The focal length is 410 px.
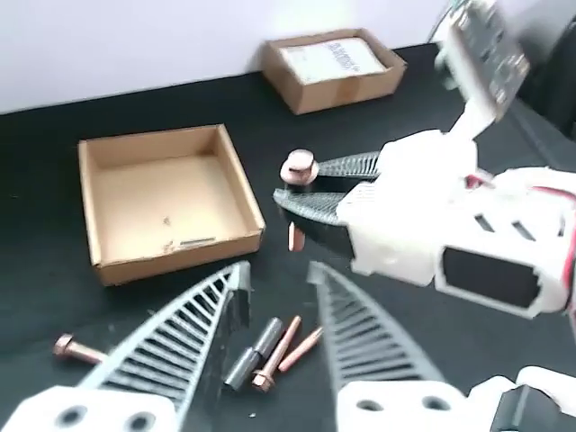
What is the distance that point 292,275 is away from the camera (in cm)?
45.2

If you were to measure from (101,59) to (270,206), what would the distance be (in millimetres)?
323

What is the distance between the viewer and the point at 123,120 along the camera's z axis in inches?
22.17

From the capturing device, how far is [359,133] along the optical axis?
2.109 feet

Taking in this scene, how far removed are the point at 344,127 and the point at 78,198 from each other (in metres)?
0.39

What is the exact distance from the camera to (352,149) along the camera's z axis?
61.5cm

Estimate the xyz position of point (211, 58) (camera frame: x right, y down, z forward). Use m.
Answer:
(-0.111, -0.241, 0.664)

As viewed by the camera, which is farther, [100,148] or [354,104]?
[354,104]

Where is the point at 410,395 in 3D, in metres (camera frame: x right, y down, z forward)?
(0.025, 0.035, 0.077)

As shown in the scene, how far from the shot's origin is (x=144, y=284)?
0.41 metres

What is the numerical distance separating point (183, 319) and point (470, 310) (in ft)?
1.43

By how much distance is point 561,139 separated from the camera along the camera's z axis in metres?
0.73

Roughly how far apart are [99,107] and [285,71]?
0.28 metres

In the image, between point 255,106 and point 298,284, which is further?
point 255,106

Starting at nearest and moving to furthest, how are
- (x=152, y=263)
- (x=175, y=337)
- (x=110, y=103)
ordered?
1. (x=175, y=337)
2. (x=152, y=263)
3. (x=110, y=103)

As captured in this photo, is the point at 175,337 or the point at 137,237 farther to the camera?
the point at 137,237

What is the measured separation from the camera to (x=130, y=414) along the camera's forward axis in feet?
0.23

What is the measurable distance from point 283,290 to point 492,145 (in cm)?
47.1

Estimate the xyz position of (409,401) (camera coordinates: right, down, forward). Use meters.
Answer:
(0.024, 0.036, 0.076)

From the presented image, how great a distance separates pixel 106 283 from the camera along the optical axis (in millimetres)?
404

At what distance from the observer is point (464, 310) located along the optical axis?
458 mm

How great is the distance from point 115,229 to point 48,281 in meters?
0.08

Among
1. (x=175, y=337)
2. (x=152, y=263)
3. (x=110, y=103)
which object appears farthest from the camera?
(x=110, y=103)
